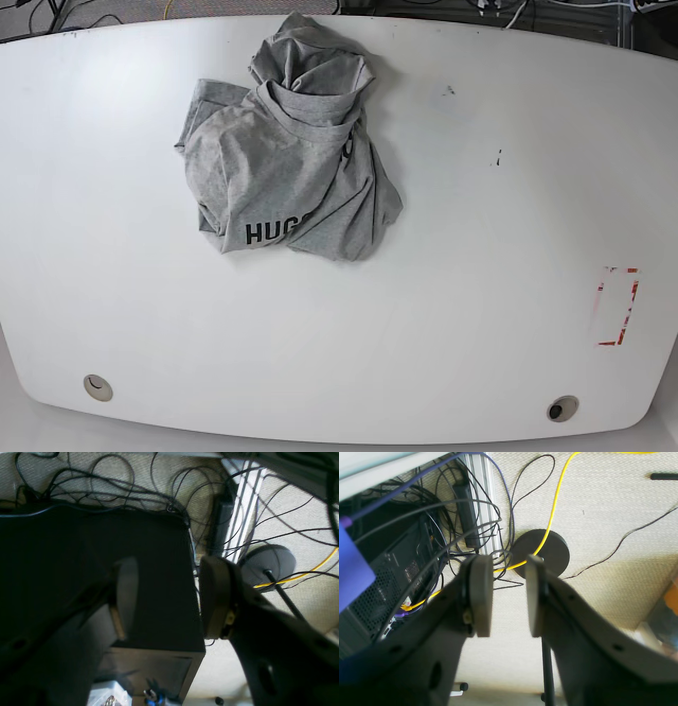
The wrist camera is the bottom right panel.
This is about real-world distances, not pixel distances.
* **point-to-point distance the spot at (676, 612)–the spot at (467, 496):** 81.7 centimetres
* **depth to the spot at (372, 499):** 61.0 centimetres
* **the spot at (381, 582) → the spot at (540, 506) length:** 47.3 centimetres
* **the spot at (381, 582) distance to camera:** 41.5 centimetres
